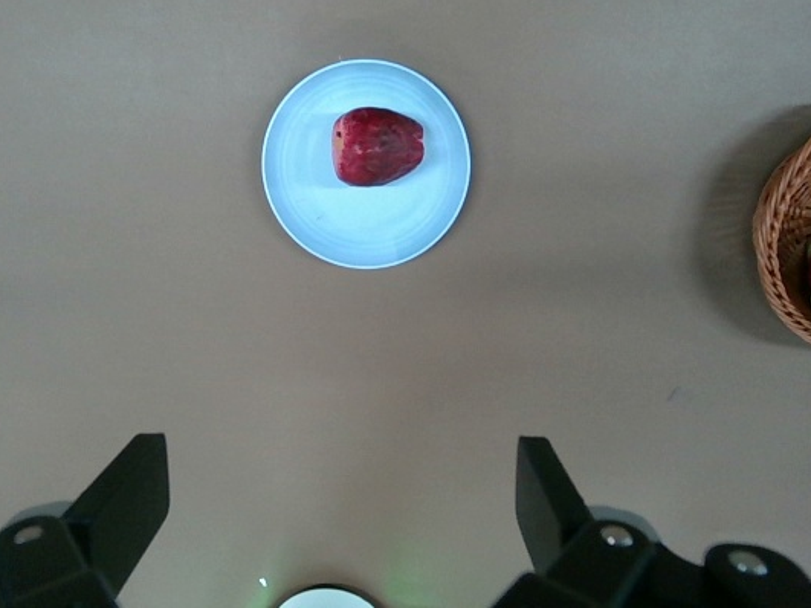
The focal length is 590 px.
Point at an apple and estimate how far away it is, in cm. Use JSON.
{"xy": [374, 145], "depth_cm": 50.8}
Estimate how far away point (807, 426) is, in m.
0.64
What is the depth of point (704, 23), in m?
0.55
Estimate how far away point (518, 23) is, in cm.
55.7
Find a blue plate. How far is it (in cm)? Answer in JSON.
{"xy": [313, 211], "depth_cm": 59.3}
